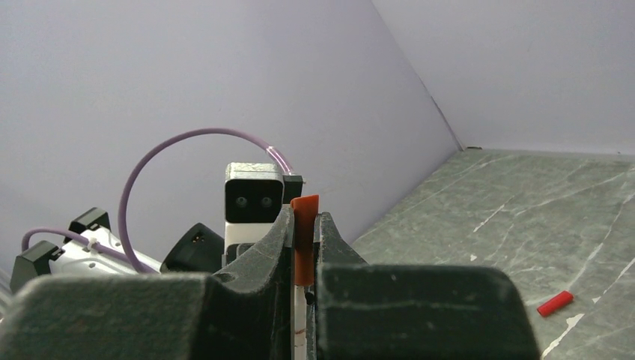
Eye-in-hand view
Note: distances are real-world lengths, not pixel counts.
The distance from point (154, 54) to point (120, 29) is 76 mm.
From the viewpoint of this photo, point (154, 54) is 680 mm away.
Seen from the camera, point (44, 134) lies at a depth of 641 mm.
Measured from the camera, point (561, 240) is 465 mm away.
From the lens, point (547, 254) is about 462 mm away.
